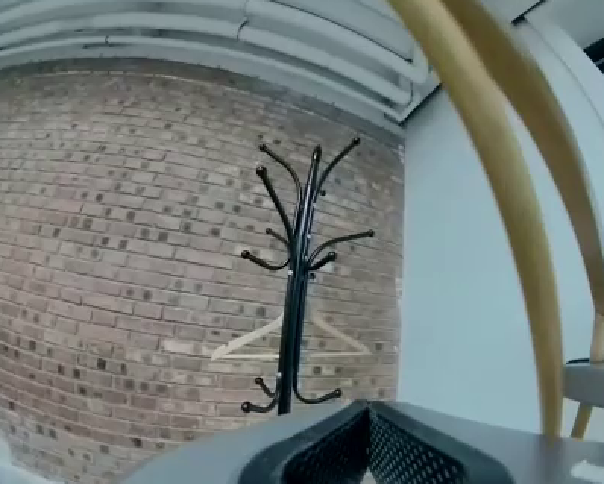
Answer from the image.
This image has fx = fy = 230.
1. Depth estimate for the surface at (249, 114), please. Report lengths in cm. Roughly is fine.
119 cm
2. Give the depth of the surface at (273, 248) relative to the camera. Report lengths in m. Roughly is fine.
1.00 m
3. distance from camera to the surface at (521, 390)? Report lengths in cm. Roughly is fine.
36 cm
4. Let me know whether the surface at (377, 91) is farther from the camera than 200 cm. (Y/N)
N
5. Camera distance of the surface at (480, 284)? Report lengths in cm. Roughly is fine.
64 cm
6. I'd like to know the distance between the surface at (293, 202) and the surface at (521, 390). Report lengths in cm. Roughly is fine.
114 cm
